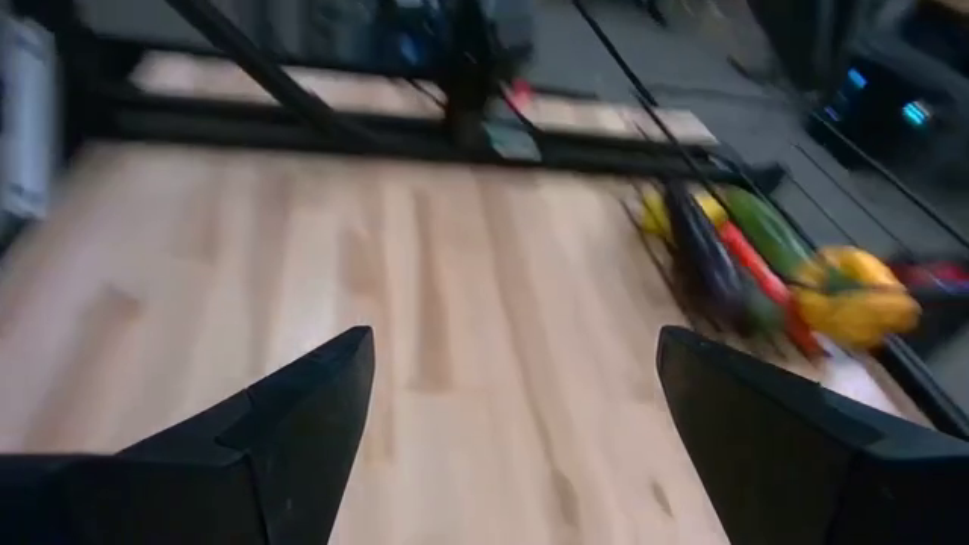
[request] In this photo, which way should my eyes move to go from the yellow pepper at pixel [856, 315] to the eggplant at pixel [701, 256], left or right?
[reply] left
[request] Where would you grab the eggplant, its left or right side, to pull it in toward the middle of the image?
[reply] left
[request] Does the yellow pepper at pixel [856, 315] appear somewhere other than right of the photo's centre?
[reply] no
